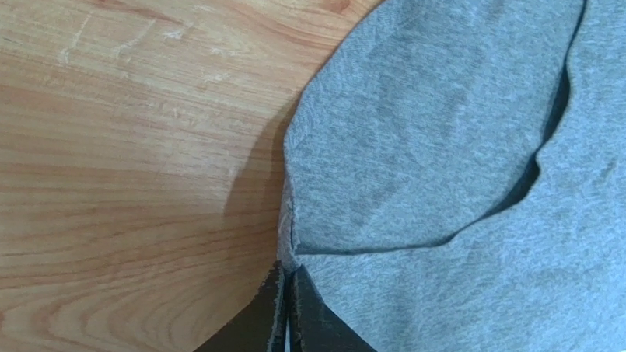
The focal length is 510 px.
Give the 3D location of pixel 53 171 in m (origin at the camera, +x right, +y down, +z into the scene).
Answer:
(-0.063, -0.001, 0.119)

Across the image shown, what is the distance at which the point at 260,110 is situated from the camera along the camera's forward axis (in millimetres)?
145

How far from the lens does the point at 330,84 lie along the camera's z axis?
0.510ft

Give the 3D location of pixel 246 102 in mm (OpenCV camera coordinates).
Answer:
(-19, -20, 142)

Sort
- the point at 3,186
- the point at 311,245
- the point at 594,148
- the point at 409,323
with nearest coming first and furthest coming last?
the point at 3,186 → the point at 311,245 → the point at 409,323 → the point at 594,148

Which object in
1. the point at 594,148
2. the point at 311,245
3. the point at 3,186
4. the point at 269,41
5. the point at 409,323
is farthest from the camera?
the point at 594,148

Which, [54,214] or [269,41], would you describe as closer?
[54,214]

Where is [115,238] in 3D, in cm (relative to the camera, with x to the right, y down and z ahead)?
(-5.3, 1.7, 13.1)

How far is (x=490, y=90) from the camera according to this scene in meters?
0.191

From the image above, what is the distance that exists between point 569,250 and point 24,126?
24.0 cm

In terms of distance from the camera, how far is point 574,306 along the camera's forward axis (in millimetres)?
267

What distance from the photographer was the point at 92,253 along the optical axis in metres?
0.129

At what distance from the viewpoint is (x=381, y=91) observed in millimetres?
166

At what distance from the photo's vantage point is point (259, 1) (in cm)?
13.8

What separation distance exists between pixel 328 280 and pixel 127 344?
0.226ft

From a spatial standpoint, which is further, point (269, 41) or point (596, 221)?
point (596, 221)

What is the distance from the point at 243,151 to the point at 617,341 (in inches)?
11.12

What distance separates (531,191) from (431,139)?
63mm

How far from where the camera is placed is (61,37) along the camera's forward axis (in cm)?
11.4

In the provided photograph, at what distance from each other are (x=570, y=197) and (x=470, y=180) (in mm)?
66

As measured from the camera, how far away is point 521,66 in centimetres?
19.6

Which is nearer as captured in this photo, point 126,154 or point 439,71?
point 126,154

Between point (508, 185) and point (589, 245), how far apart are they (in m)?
0.077
